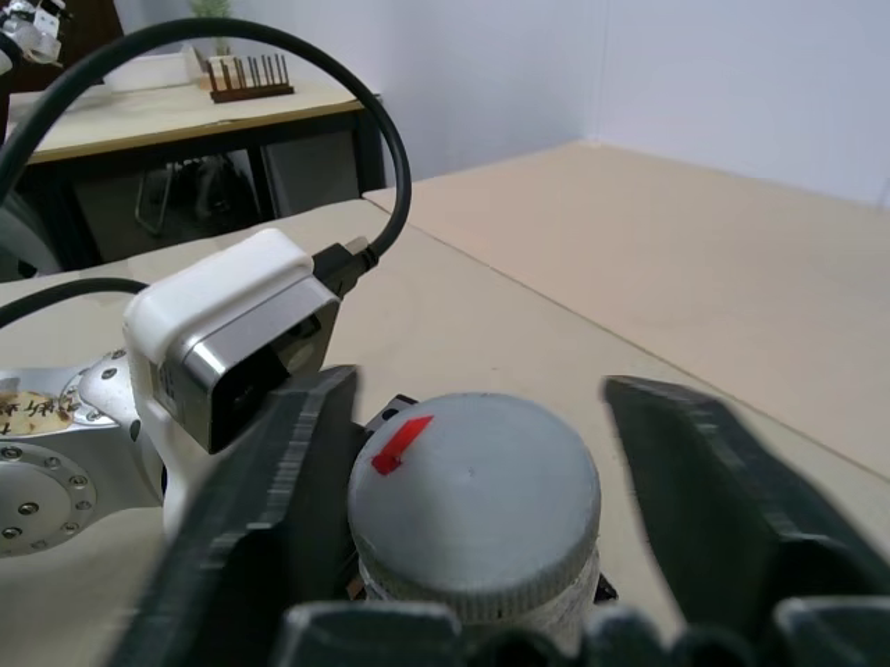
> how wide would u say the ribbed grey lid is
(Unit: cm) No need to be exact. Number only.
4
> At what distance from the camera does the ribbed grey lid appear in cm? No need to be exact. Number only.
9
